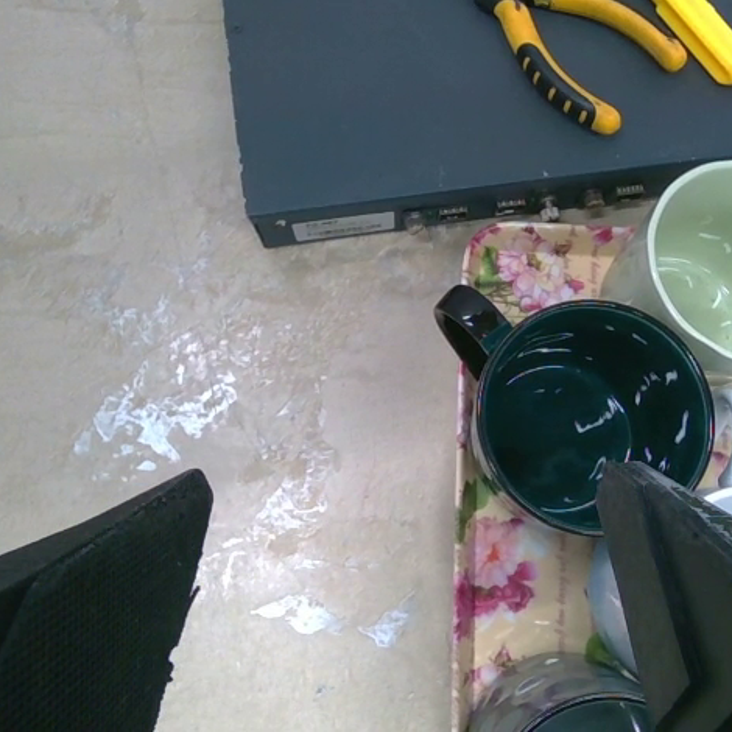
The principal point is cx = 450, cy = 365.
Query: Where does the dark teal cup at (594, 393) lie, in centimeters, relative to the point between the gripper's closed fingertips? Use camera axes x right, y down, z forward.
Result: (7.5, -1.2, 16.7)
